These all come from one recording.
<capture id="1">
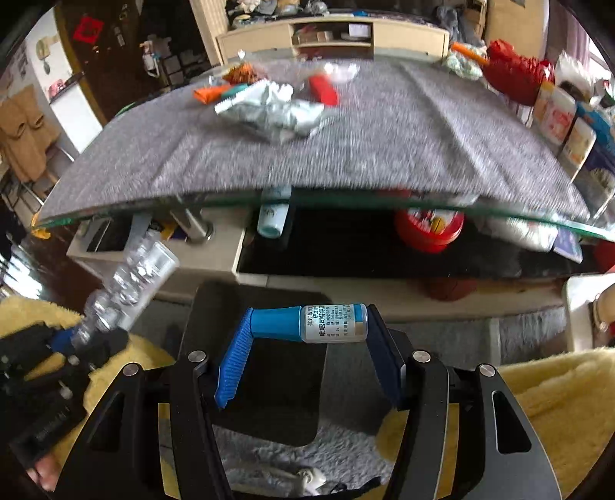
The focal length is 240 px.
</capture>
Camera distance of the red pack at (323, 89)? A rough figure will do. Around 23 cm
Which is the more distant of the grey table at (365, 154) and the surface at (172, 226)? The surface at (172, 226)
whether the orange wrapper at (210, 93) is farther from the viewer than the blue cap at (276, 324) Yes
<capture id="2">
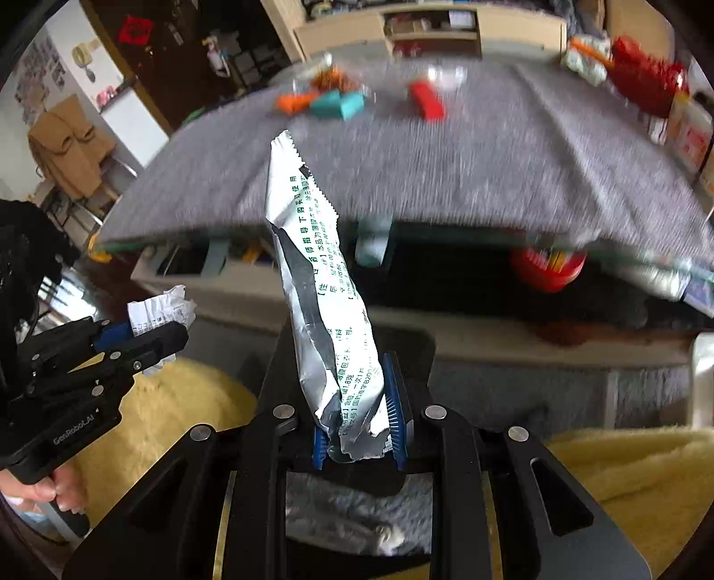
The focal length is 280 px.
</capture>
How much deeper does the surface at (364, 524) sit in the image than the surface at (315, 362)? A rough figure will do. Around 31 cm
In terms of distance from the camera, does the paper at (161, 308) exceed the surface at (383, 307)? No
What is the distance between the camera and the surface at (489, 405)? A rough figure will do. Around 43 cm
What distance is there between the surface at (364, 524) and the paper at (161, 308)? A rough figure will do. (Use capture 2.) Around 51 cm
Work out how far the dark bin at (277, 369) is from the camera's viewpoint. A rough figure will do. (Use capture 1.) Around 25 cm
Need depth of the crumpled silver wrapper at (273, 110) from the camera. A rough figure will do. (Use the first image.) Around 19 cm
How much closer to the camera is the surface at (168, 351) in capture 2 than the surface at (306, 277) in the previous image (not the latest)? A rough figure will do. 20 cm
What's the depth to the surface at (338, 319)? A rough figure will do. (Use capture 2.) Around 8 cm
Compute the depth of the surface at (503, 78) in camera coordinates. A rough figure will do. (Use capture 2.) Around 26 cm
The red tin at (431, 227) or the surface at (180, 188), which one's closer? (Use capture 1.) The surface at (180, 188)
